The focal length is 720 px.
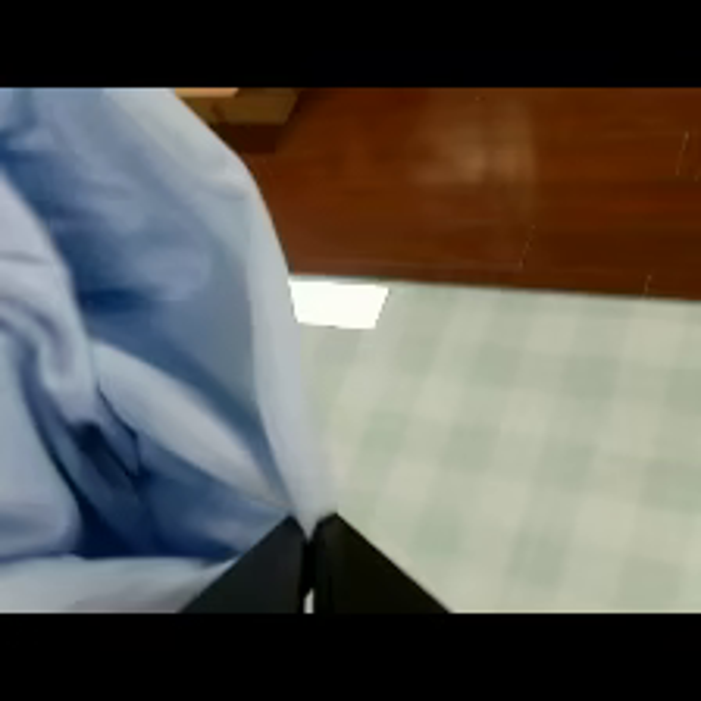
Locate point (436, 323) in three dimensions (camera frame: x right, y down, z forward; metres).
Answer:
(0.115, -0.057, 0.624)

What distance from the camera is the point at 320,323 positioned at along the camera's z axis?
26.75 inches

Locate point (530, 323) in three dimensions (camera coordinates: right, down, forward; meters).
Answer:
(0.185, -0.054, 0.587)

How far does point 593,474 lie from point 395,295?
0.236 metres

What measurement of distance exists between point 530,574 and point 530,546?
20 millimetres

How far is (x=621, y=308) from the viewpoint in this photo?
1.830 feet

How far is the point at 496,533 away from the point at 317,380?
8.26 inches

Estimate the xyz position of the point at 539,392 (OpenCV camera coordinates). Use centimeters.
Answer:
(18.4, 0.2, 55.9)

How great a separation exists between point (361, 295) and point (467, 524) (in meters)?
0.243

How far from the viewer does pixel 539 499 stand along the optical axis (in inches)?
20.79

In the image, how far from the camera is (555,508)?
20.53 inches

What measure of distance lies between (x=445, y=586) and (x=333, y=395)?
0.193 m

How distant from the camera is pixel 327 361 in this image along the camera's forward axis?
0.654 m

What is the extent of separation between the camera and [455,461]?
56.6 centimetres

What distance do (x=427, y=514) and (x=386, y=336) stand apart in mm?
168

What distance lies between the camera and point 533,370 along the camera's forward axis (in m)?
0.569

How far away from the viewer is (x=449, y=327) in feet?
2.026

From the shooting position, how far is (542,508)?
0.525 m
